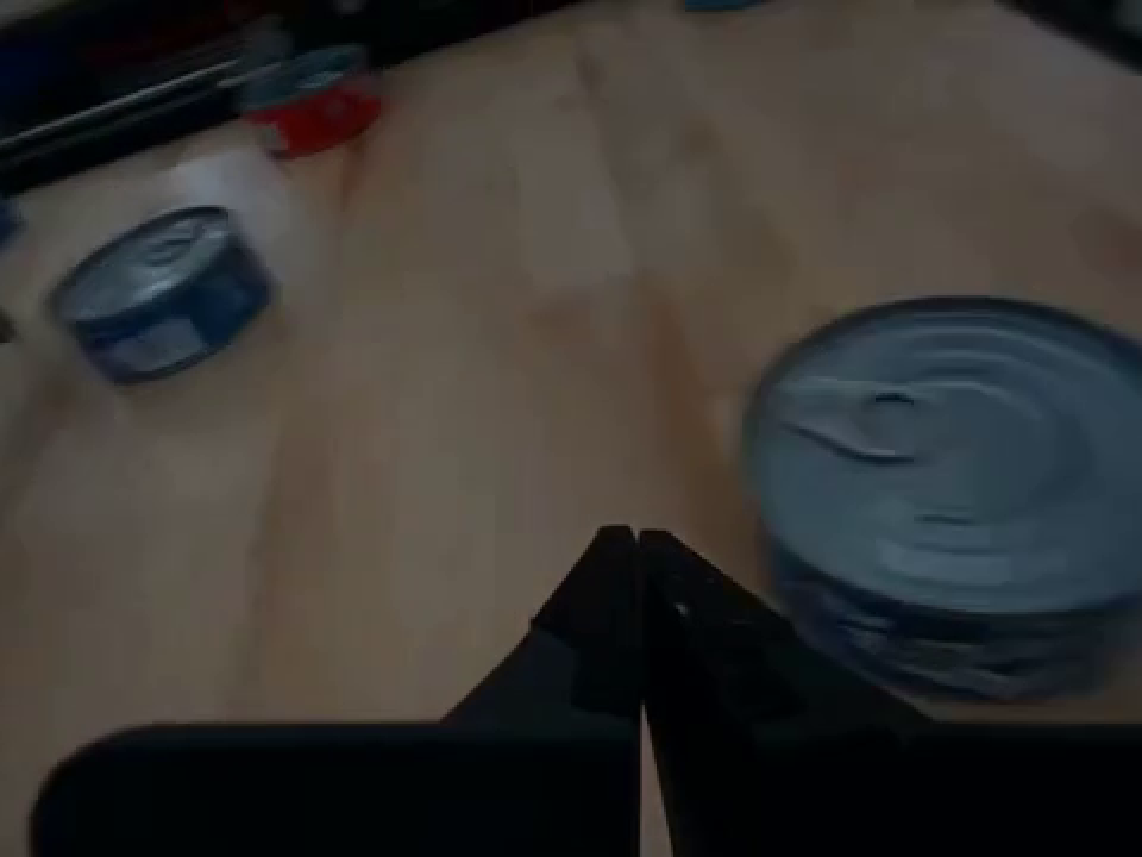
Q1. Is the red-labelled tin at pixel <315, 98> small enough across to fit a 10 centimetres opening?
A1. yep

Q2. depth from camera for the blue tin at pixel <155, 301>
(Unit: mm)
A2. 303 millimetres

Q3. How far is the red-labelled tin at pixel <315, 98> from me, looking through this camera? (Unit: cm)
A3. 45 centimetres

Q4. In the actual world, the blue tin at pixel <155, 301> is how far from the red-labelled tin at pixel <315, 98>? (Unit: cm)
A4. 20 centimetres

